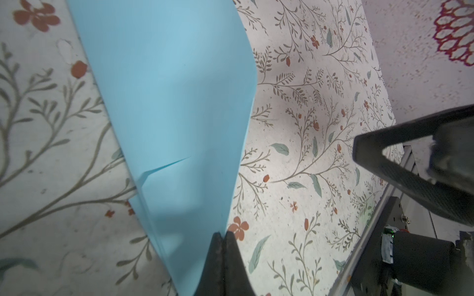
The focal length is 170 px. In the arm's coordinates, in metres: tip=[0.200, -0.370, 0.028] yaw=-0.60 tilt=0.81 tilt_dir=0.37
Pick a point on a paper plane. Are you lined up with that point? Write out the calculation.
Paper plane: at (174, 102)
Where the gripper would land if lowered straight down: (203, 231)
Offset right in the image: about -0.026 m
Offset up in the image: about 0.079 m
Image right, in the arm's axes = (cos(yaw), sin(yaw)) = (cos(-0.60), sin(-0.60)) = (0.825, -0.565)
Image up, in the arm's axes = (-sin(yaw), cos(yaw)) = (0.565, 0.825)
Move = offset right * image right + offset up * image up = -0.026 * (0.825, -0.565) + 0.079 * (0.565, 0.825) = (0.023, 0.080) m
Target = tip + move = (0.200, -0.370) + (0.023, 0.080) = (0.223, -0.290) m
Distance to move = sqrt(0.023^2 + 0.080^2) = 0.083 m
Lined up (within 0.02 m)? 0.083 >= 0.02, so no
